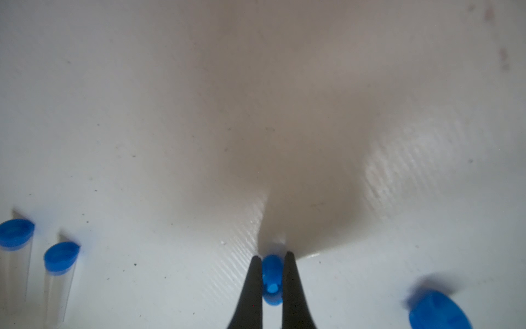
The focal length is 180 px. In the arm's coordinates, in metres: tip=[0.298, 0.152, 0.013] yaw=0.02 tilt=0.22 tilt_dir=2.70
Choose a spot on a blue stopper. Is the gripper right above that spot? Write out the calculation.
Blue stopper: at (272, 263)
Going straight down, the gripper lands at: (269, 262)
Gap right in the picture ≈ 0.002 m
Gap up in the picture ≈ -0.003 m
Picture right, in the arm's axes = (cos(yaw), sin(yaw)) = (cos(0.02), sin(0.02)) = (1.000, 0.020)
Picture up, in the arm's axes = (-sin(yaw), cos(yaw)) = (-0.020, 1.000)
Move = gap right × picture right + gap up × picture up = 0.002 × (1.000, 0.020) + (-0.003) × (-0.020, 1.000) = (0.002, -0.003) m
Target = tip + move = (0.298, 0.152) + (0.002, -0.003) = (0.300, 0.149) m
Distance to move = √(0.002² + (-0.003)²) = 0.004 m
Lined up (within 0.02 m)? 0.004 < 0.02, so yes
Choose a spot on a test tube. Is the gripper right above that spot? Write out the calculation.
Test tube: at (61, 255)
Going straight down, the gripper lands at: (269, 262)
Gap right in the picture ≈ -0.144 m
Gap up in the picture ≈ -0.022 m, after correcting for the viewing angle (in raw pixels, the point is above the landing spot)
Picture right, in the arm's axes = (cos(yaw), sin(yaw)) = (cos(0.02), sin(0.02)) = (1.000, 0.020)
Picture up, in the arm's axes = (-sin(yaw), cos(yaw)) = (-0.020, 1.000)
Move = gap right × picture right + gap up × picture up = -0.144 × (1.000, 0.020) + (-0.022) × (-0.020, 1.000) = (-0.144, -0.025) m
Target = tip + move = (0.298, 0.152) + (-0.144, -0.025) = (0.154, 0.127) m
Distance to move = √((-0.144)² + (-0.025)²) = 0.146 m
Lined up (within 0.02 m)? 0.146 ≥ 0.02, so no
